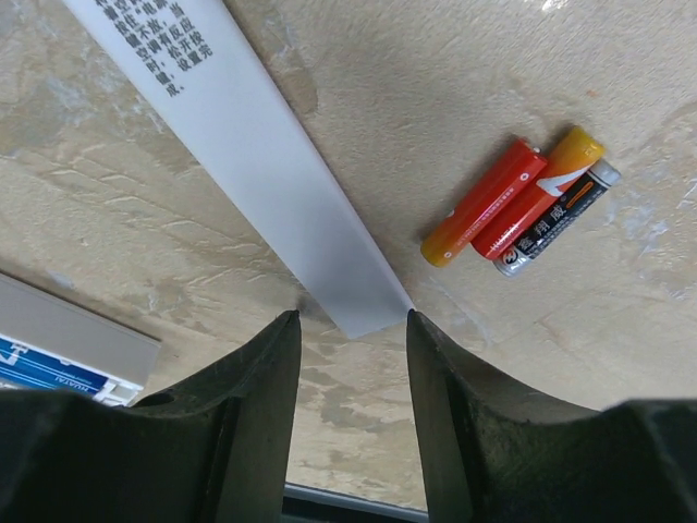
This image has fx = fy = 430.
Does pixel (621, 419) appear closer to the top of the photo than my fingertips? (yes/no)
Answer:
No
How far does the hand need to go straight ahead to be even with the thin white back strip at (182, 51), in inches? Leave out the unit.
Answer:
0.6
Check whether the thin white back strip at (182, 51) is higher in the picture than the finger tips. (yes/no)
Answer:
Yes
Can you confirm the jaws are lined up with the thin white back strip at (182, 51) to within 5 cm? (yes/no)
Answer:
No
